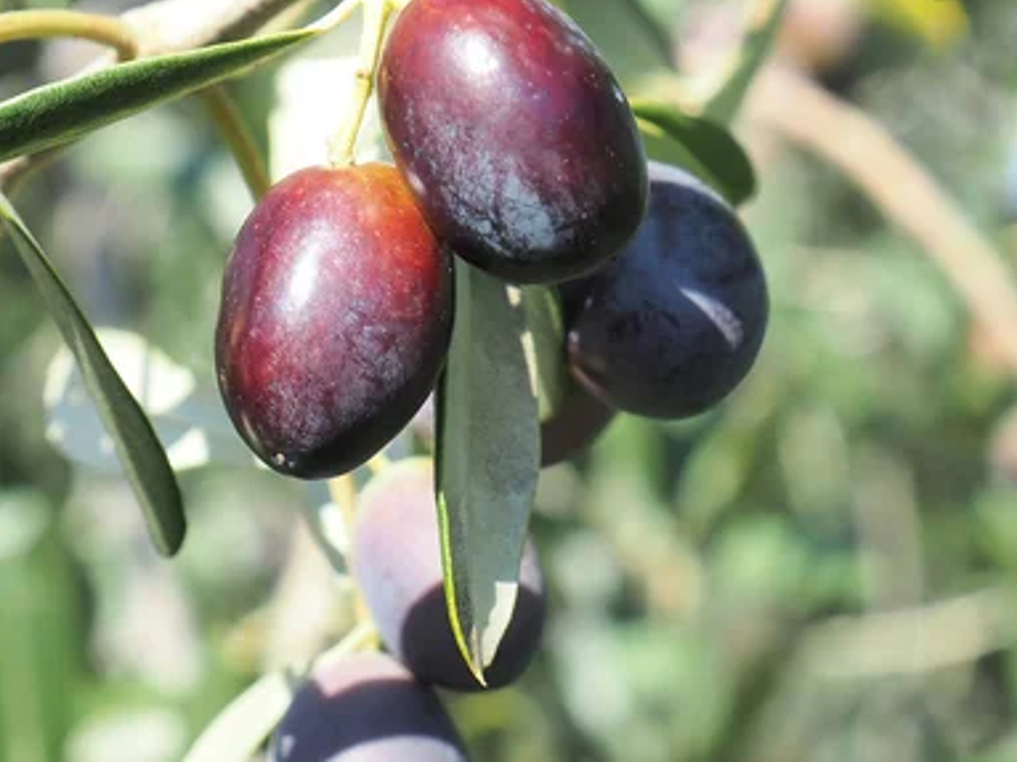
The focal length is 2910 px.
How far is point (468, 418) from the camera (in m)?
0.22
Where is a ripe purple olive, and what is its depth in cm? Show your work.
Position in the image: (333, 319)
Endpoints: (301, 476), (362, 165)
Size in pixels = sqrt((362 - 301)^2 + (476 - 165)^2) = 317 px
Actual size: about 2.2 cm
Distance = focal length * actual size / size in pixels = 2910 * 2.2 / 317 = 20.2 cm
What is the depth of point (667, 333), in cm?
24.0
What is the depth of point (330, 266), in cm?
20.3
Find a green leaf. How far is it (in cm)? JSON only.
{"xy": [70, 115], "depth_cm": 20.0}
